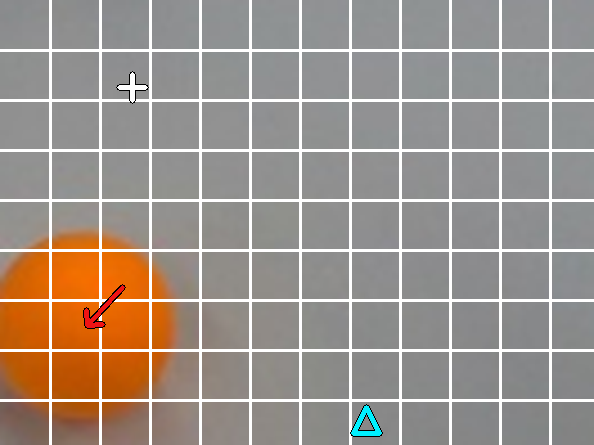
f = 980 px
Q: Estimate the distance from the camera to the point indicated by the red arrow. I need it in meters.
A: 0.190 m
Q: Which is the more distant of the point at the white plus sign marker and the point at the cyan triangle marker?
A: The point at the white plus sign marker
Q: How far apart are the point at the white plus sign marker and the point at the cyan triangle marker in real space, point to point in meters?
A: 0.116 m
